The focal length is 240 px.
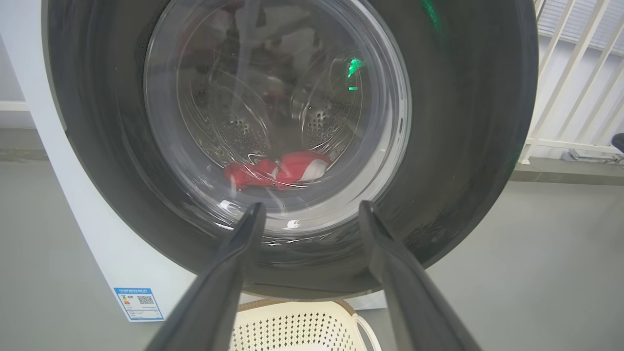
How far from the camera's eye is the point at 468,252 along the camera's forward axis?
75.9 centimetres

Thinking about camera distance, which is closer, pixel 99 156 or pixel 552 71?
pixel 99 156

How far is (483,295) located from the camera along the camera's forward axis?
0.616 m

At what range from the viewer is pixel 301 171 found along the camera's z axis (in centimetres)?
40.4

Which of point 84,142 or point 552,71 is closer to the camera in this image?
point 84,142

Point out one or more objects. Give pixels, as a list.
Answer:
- door glass [273, 98]

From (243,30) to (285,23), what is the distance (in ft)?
0.171

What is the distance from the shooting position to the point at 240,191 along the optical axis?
37.7 cm

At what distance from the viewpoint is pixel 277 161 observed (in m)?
0.398

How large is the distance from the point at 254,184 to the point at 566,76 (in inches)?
67.10

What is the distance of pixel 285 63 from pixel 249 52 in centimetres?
4.8

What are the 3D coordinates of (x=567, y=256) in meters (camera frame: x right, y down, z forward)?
(0.894, 0.296, 0.784)

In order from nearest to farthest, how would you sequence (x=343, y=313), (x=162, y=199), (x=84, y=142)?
(x=84, y=142)
(x=162, y=199)
(x=343, y=313)

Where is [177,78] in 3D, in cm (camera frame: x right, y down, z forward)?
(-17.0, -11.8, 29.0)

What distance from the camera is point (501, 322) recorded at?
54.9 centimetres

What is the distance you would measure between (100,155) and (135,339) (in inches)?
16.53

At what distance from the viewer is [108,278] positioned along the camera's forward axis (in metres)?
0.395

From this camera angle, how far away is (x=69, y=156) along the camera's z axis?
0.285 m
